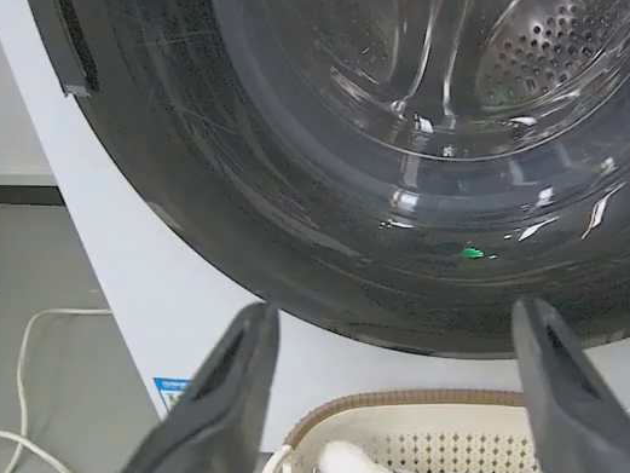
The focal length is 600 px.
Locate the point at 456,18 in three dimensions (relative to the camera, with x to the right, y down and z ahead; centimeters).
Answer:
(9.2, -14.3, 38.8)

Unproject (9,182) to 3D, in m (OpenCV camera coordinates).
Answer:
(-0.582, -0.100, 1.239)

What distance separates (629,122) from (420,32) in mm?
153

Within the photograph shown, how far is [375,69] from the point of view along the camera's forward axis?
41.6 centimetres

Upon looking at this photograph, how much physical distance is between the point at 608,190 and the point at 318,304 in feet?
0.726

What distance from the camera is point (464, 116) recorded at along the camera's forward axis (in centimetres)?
42.1

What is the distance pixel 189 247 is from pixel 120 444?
351 millimetres

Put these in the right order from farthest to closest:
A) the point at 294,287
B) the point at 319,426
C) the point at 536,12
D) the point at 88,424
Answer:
the point at 88,424
the point at 319,426
the point at 294,287
the point at 536,12

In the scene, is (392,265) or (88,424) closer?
(392,265)

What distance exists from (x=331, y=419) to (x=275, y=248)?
179mm

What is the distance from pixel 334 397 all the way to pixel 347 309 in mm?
159

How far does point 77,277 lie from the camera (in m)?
1.029

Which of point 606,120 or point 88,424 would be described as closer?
point 606,120

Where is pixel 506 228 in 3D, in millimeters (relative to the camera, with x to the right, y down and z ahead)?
(135, -6, 406)

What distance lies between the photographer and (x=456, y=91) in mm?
413

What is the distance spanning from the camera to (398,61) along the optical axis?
1.346 ft

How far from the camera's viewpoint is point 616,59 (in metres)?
0.368

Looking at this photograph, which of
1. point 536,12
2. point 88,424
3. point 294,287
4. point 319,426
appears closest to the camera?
point 536,12

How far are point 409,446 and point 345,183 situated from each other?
0.851 feet

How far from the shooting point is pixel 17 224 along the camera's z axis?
1.217m

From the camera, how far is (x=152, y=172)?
42.0cm

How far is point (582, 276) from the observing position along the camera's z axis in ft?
1.225

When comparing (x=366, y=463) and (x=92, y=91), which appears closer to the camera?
(x=92, y=91)
